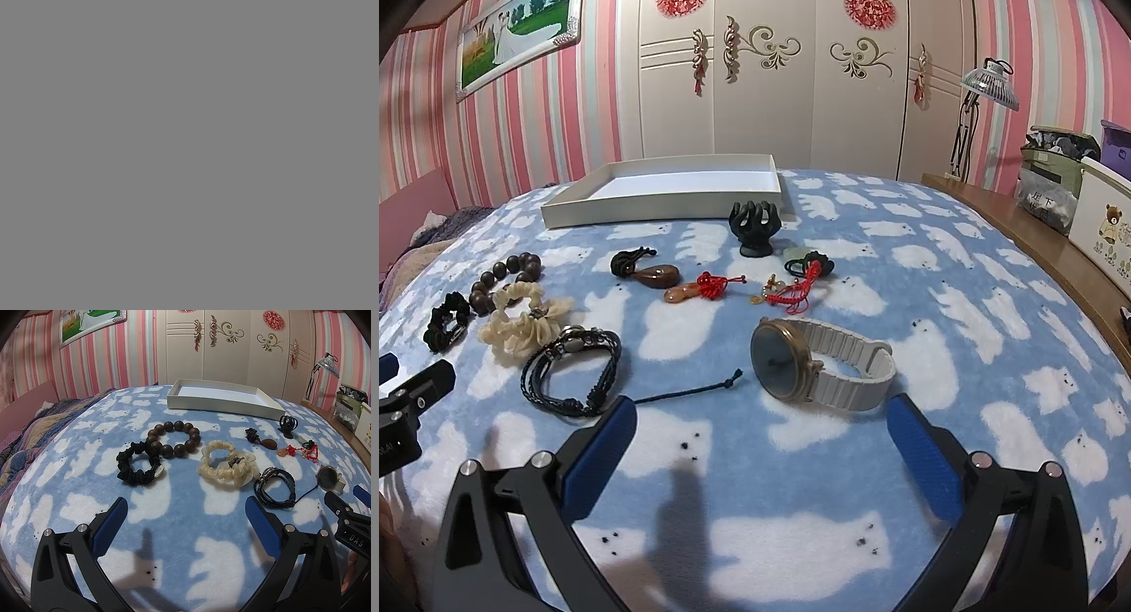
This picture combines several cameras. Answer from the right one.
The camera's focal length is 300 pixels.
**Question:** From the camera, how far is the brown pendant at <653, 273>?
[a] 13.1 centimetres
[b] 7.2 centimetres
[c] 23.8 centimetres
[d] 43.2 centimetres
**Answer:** c

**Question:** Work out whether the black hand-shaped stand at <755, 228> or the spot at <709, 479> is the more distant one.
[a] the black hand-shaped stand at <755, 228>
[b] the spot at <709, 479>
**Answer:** a

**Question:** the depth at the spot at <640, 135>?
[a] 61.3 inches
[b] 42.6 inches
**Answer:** b

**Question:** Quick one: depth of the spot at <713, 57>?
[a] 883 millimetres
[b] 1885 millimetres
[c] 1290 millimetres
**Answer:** a

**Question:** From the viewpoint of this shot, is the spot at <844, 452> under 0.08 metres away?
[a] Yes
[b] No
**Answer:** b

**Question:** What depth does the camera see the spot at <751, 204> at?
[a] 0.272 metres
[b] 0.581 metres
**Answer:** a

